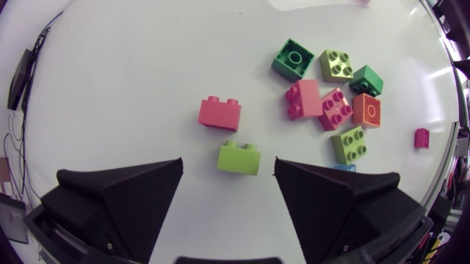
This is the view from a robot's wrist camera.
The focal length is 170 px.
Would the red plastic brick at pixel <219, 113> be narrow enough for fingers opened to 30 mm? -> Yes
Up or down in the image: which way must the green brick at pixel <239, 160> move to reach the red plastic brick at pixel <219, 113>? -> up
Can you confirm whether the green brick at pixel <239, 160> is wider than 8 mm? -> Yes
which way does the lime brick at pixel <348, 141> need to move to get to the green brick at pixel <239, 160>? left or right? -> left
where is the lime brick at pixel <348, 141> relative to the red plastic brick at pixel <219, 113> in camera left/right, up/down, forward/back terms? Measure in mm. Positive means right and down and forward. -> (+124, +27, +3)
